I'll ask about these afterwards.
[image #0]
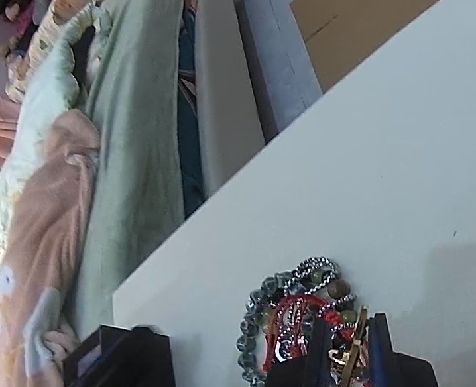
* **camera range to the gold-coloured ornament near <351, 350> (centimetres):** 17.0
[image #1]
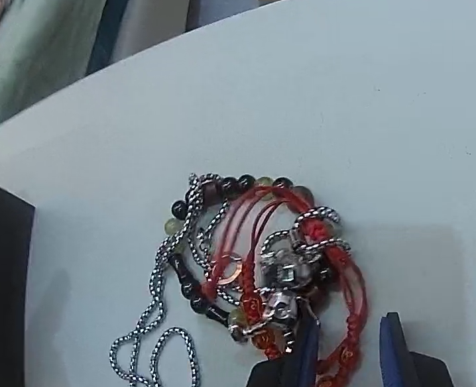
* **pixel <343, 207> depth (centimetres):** 14.2
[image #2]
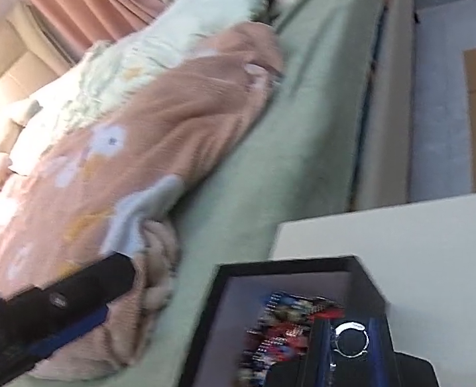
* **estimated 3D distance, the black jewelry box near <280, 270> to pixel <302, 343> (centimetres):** 4.9
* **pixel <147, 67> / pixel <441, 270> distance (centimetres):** 81.6
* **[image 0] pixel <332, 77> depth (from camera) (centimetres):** 95.0
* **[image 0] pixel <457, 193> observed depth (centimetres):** 16.1
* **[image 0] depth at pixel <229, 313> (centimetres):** 26.0
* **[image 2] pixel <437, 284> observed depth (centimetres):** 23.6
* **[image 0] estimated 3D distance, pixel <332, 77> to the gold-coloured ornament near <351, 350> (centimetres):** 87.5
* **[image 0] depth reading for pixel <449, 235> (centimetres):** 15.8
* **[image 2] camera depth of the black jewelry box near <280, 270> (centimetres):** 25.6
